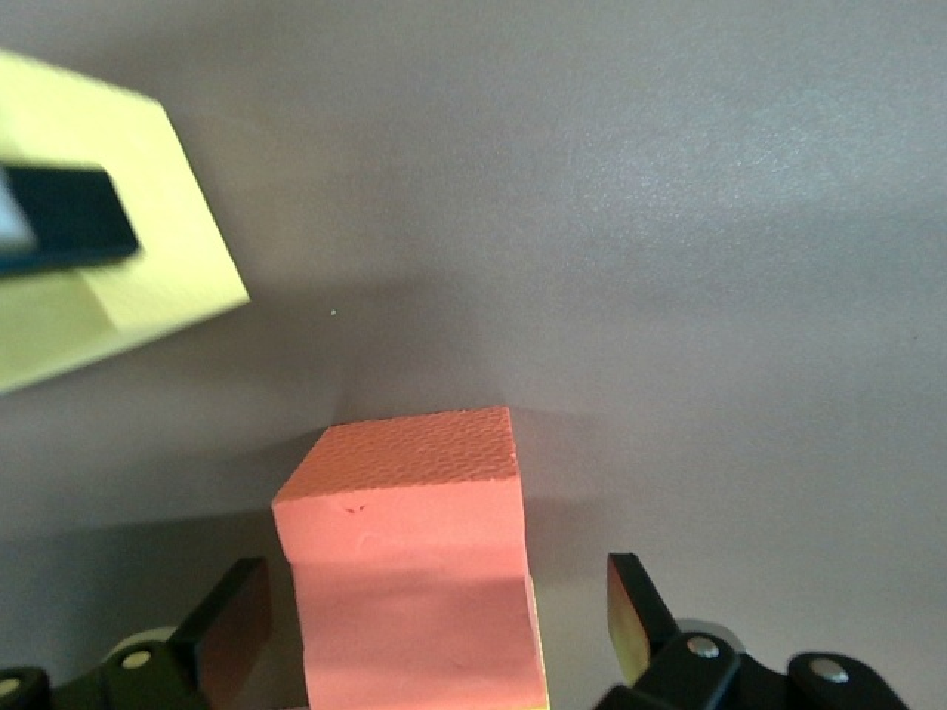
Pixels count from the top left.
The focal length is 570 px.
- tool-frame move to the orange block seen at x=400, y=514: Left by 0.7 cm, then up by 2.8 cm, then back by 3.1 cm.
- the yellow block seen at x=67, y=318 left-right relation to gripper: Left.
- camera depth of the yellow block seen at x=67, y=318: 12.4 cm.
